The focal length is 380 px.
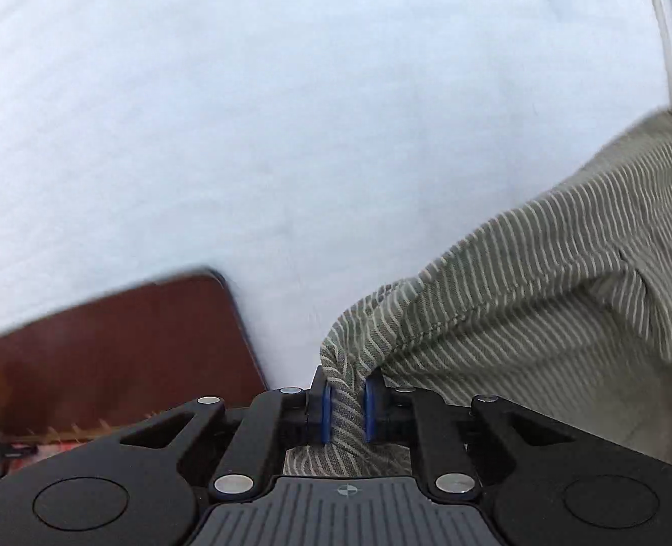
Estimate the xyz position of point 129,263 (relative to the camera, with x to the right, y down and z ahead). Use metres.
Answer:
(-0.275, -0.015, 0.450)

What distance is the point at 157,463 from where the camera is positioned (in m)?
0.062

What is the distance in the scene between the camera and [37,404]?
510 millimetres

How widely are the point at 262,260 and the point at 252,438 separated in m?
0.407

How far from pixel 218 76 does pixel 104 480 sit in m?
0.426

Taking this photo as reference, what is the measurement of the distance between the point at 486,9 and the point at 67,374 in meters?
0.816

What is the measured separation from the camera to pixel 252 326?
0.505 metres

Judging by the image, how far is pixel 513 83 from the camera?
1.335ft

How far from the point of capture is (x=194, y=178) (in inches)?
16.54

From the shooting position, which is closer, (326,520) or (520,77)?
(326,520)

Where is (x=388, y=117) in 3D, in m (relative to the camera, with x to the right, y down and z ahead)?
(0.061, -0.184, 0.416)

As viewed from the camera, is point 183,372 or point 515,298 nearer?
point 515,298

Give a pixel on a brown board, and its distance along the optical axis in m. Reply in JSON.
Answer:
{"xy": [102, 351], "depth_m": 0.479}

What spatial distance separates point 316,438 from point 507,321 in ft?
0.270

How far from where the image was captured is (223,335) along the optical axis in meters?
0.488

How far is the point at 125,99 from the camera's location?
0.369m

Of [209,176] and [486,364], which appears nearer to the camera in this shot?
[486,364]

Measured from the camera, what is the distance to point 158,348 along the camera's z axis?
0.486 metres
